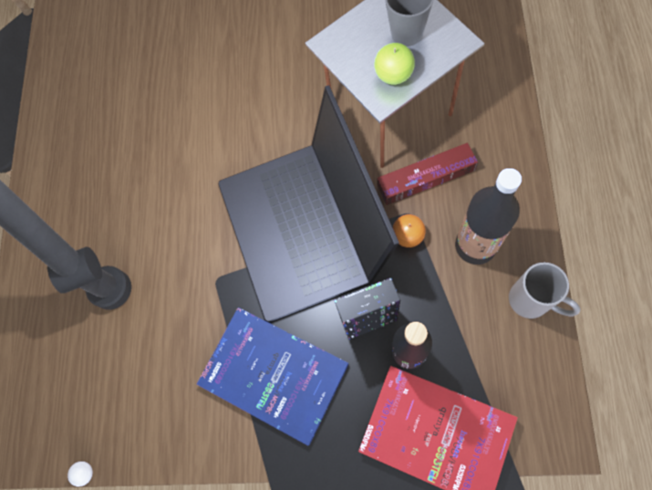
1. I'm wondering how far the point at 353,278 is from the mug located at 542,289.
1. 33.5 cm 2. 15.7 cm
1
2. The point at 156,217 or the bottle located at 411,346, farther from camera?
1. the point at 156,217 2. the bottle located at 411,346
1
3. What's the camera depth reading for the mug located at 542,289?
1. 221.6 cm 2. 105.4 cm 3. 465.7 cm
2
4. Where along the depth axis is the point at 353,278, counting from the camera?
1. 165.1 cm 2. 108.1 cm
2
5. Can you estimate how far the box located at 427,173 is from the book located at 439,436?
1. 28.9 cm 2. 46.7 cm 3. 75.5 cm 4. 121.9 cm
2
